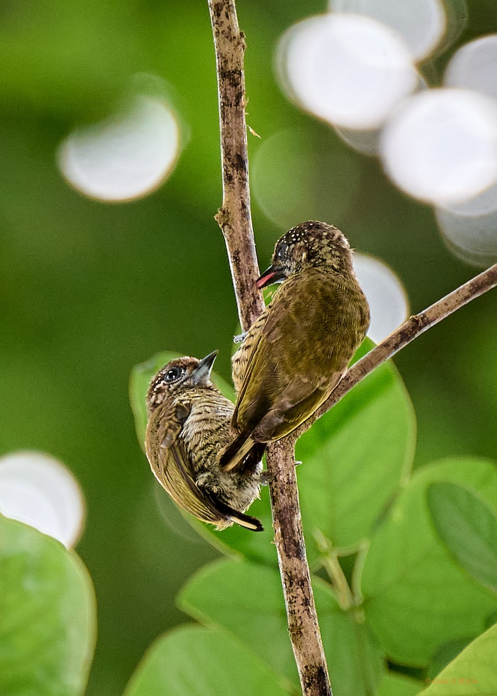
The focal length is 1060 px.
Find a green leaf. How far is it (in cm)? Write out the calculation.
Position in the image: (355, 460)
Opposite edges: (315, 560), (392, 366)
Size in the image = √((392 - 315)² + (560 - 366)²) = 209 px
Actual size ≈ 6.5 cm
Depth = focal length × actual size / size in the image = 1060 × 6.5 / 209 = 33.0 cm
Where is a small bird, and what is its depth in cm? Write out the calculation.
Position in the image: (297, 338)
Opposite edges: (235, 470), (339, 229)
Size in the image = √((339 - 235)² + (470 - 229)²) = 262 px
Actual size ≈ 7.8 cm
Depth = focal length × actual size / size in the image = 1060 × 7.8 / 262 = 31.6 cm
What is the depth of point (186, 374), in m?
0.44
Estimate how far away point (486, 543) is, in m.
0.31
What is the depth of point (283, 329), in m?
0.32
